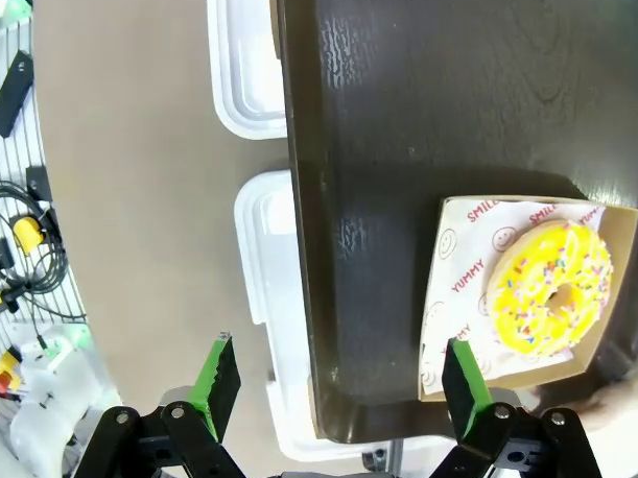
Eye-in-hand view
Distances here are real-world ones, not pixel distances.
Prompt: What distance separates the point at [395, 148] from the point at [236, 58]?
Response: ~236 millimeters

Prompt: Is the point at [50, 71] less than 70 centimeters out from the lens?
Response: Yes.

